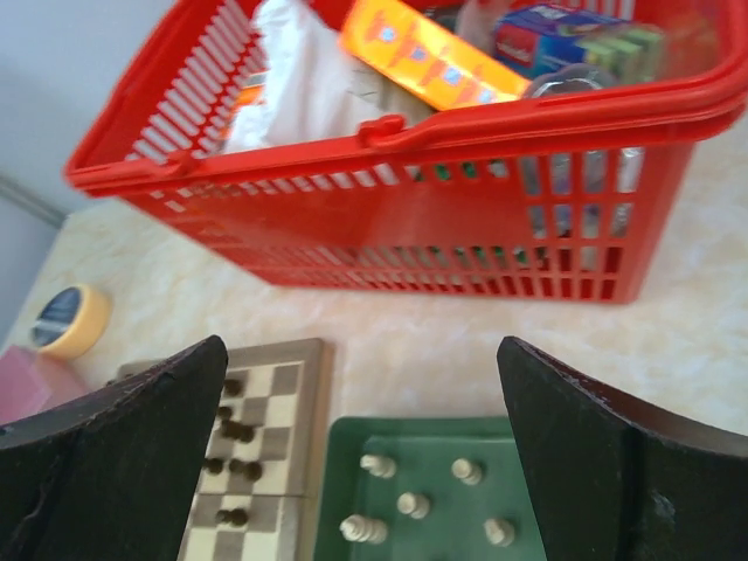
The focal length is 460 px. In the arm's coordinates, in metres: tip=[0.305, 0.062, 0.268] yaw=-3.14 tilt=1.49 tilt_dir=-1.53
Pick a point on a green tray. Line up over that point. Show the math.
Green tray: at (424, 447)
Where the gripper would land: (508, 487)
Gap right in the picture ≈ -0.063 m
Gap up in the picture ≈ 0.037 m
Picture right, in the arm's axes = (cos(yaw), sin(yaw)) = (cos(-3.14), sin(-3.14)) = (-1.000, -0.002)
Picture up, in the arm's axes = (-sin(yaw), cos(yaw)) = (0.002, -1.000)
Move = gap right × picture right + gap up × picture up = -0.063 × (-1.000, -0.002) + 0.037 × (0.002, -1.000) = (0.063, -0.037) m
New position = tip + move = (0.305, 0.062) + (0.063, -0.037) = (0.368, 0.025) m
Length of the move = √(0.063² + (-0.037)²) = 0.073 m
Lined up already (within 0.02 m)? 0.073 ≥ 0.02, so no
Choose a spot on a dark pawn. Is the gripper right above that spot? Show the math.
Dark pawn: at (235, 517)
Where the gripper would land: (508, 487)
Gap right in the picture ≈ -0.223 m
Gap up in the picture ≈ -0.013 m
Picture right, in the arm's axes = (cos(yaw), sin(yaw)) = (cos(-3.14), sin(-3.14)) = (-1.000, -0.002)
Picture up, in the arm's axes = (-sin(yaw), cos(yaw)) = (0.002, -1.000)
Move = gap right × picture right + gap up × picture up = -0.223 × (-1.000, -0.002) + (-0.013) × (0.002, -1.000) = (0.223, 0.013) m
New position = tip + move = (0.305, 0.062) + (0.223, 0.013) = (0.528, 0.075) m
Length of the move = √(0.223² + 0.013²) = 0.223 m
Lined up (within 0.02 m)? 0.223 ≥ 0.02, so no
